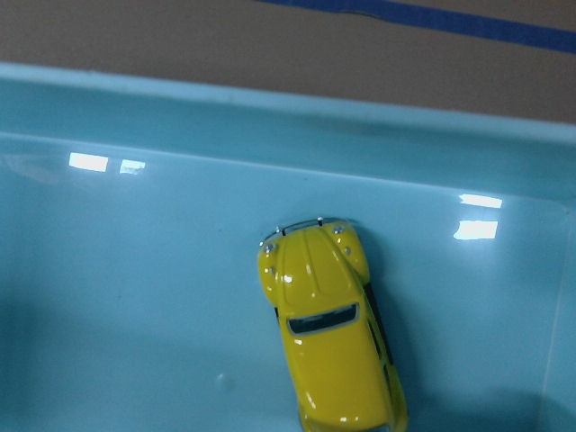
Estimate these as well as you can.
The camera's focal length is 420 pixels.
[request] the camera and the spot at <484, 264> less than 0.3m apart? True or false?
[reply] true
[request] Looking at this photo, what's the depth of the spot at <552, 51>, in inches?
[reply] 7.4in
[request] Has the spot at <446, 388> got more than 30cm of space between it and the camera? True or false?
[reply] false
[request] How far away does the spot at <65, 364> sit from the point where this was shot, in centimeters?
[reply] 21.3cm
